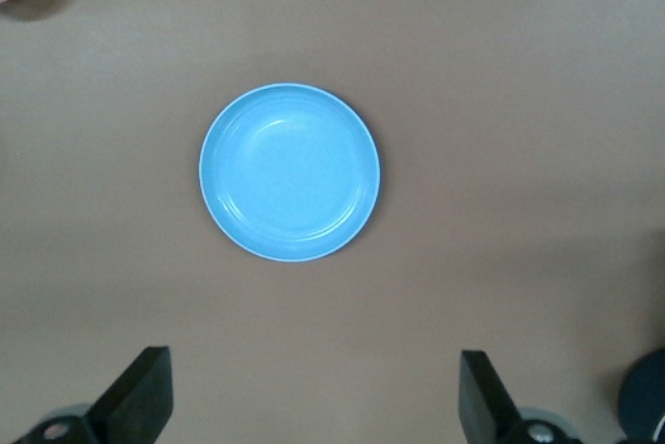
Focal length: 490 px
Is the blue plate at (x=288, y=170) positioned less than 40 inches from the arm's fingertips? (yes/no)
Yes.

